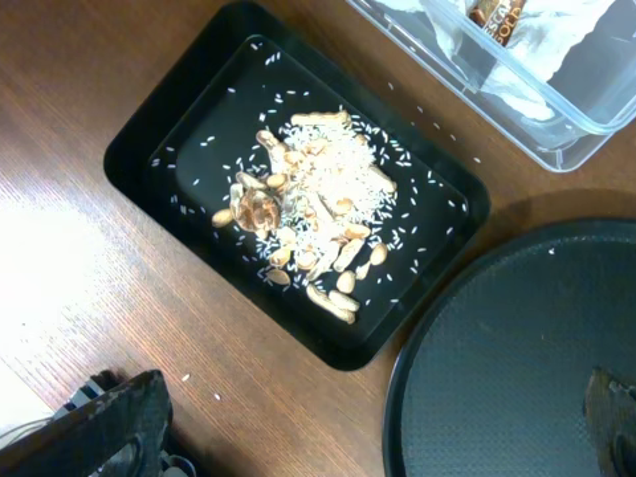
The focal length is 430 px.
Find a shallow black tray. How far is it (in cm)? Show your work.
Pixel: (219, 86)
Endpoints: (166, 77), (428, 292)
Span in the image = √((428 - 166)² + (292 - 77)²) = 339 px
Physical span ≈ 27.8 cm
Depth = focal length · physical span / span in the image = 430 · 27.8 / 339 = 35.3 cm
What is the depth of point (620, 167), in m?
0.375
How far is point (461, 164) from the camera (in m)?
0.346
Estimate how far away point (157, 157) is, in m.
0.378
